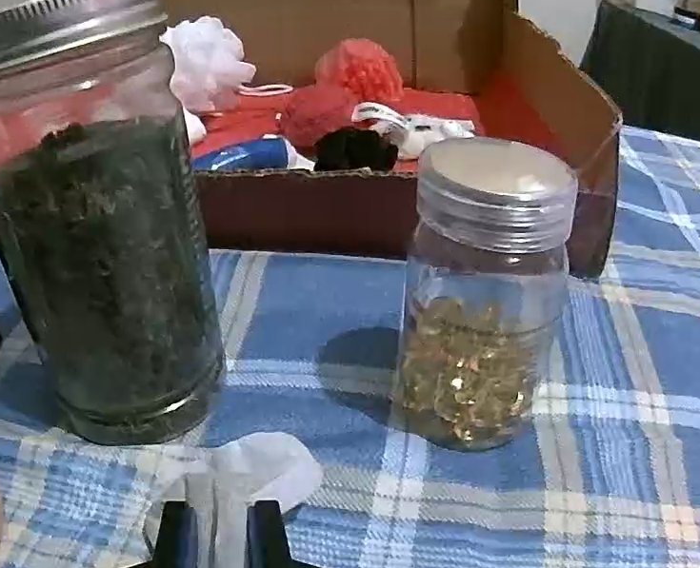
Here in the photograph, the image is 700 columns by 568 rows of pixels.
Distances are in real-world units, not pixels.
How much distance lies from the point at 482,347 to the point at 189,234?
0.080 metres

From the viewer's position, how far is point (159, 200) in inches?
5.25

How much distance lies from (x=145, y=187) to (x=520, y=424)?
0.405 feet

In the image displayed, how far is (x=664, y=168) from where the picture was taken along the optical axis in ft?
1.178

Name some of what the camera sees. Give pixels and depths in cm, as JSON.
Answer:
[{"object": "crumpled white cloth", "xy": [269, 467], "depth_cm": 14.5}]

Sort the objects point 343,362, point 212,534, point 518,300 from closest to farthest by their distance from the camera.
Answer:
point 212,534 → point 518,300 → point 343,362

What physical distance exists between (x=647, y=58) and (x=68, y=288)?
1.100 meters

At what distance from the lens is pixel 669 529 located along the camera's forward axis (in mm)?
138

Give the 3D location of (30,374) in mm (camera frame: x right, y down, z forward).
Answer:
(-113, 31, 187)

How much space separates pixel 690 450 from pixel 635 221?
0.516ft

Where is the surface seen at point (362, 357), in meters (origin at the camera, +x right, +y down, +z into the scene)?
(0.004, 0.024, 0.197)

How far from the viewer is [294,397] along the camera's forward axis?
181mm

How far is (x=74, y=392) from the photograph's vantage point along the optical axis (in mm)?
151

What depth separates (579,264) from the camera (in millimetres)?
241

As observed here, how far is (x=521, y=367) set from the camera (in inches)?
6.03

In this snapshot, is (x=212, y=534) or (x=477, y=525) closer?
(x=212, y=534)

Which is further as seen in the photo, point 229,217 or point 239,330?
point 229,217

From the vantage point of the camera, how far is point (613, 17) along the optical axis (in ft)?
3.520
